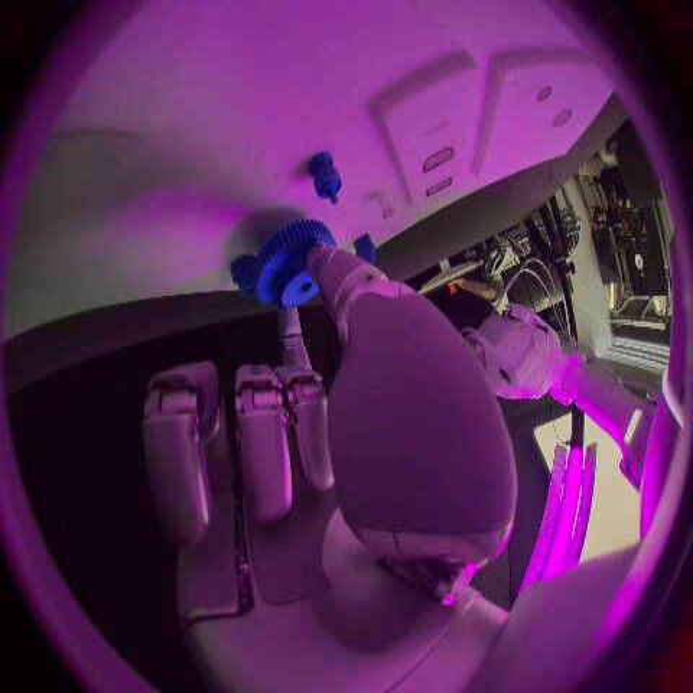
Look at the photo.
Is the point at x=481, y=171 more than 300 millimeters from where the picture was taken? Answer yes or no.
No
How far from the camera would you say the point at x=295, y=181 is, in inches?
3.6 inches
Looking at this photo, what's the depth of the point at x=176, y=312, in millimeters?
157 millimeters
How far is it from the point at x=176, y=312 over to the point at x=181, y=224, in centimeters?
12.3 centimeters
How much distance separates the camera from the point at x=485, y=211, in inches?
9.3 inches
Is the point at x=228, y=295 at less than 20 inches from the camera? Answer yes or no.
Yes
